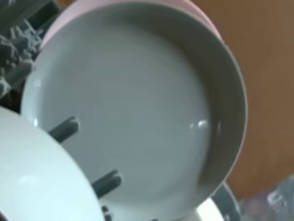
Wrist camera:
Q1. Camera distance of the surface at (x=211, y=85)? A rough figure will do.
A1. 36 cm

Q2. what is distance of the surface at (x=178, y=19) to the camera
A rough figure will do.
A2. 34 cm

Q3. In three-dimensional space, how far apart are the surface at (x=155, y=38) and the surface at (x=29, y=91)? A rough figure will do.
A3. 11 cm

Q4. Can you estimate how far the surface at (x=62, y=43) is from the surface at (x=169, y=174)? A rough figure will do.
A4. 14 cm

